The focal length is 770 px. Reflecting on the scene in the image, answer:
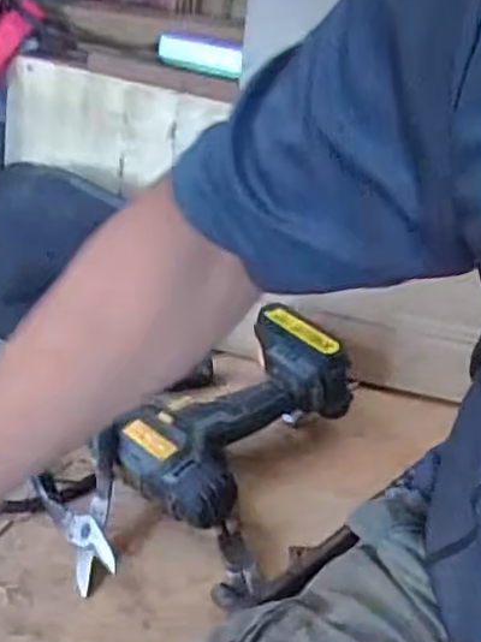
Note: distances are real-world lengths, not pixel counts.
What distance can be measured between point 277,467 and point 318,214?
0.40m

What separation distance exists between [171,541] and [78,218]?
0.32 m

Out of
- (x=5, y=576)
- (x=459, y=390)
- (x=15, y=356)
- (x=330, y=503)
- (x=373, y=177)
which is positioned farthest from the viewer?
(x=459, y=390)

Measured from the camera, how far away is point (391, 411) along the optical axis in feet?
2.43

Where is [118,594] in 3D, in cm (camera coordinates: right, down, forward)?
(-9.1, 20.4, 56.3)

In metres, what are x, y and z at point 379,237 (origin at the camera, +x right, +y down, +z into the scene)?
(0.053, -0.032, 0.298)

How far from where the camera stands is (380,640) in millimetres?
359

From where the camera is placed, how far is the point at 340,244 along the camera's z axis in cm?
31.1

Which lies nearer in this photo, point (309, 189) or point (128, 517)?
point (309, 189)

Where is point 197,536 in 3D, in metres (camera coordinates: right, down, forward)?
(-0.033, 0.169, 0.594)

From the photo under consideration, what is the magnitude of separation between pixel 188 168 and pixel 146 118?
0.43m

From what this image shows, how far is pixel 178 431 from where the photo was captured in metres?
0.62

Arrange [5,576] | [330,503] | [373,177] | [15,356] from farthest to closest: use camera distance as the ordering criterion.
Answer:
[330,503] → [5,576] → [15,356] → [373,177]

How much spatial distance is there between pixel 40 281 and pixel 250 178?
0.45 metres

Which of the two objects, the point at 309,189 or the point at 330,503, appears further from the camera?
the point at 330,503

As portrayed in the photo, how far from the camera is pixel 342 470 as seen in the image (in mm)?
678

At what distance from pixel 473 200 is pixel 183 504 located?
0.39 meters

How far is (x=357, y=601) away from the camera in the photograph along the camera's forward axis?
1.258 ft

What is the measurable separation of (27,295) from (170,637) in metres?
0.35

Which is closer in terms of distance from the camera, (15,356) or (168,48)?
(15,356)

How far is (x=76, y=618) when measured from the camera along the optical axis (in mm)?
548

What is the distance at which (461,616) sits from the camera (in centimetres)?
35.4

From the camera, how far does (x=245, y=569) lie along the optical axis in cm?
57.4
